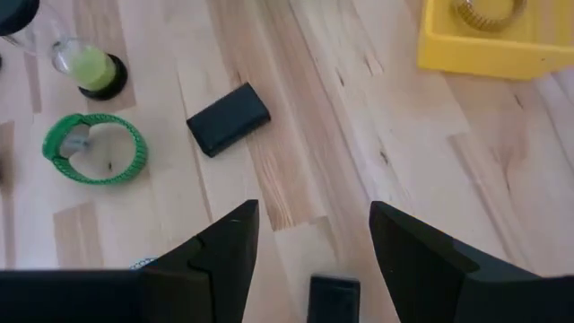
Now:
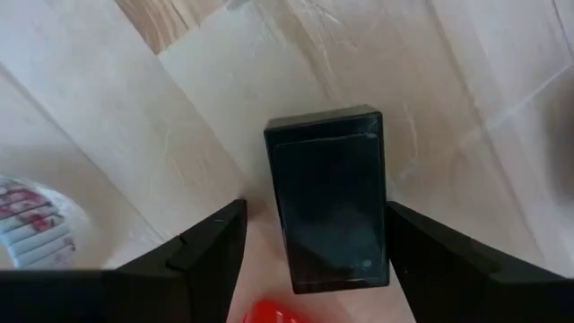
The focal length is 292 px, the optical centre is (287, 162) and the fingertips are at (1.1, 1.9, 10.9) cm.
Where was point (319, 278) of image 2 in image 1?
out of view
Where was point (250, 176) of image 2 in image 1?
[298, 290]
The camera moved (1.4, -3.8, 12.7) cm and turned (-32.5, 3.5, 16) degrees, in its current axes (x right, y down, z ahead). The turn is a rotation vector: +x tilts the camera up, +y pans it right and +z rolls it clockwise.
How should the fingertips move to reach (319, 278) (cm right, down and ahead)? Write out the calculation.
Same point in image 1: out of view, so can't triangulate
Depth by eye ≈ 9.7 cm
Right of the camera = (x − centre x) × depth ÷ focal length = (319 − 287) × 9.7 ÷ 292 = 1.1 cm
Down from the camera = (y − centre y) × depth ÷ focal length = (278 − 162) × 9.7 ÷ 292 = 3.9 cm
Offset = (right, down, depth) − fingertips = (1.1, 3.9, 9.7) − (1.1, 1.9, 10.9) = (0.0, 2.0, -1.2) cm
Would closing now pinch that exact spot? maybe
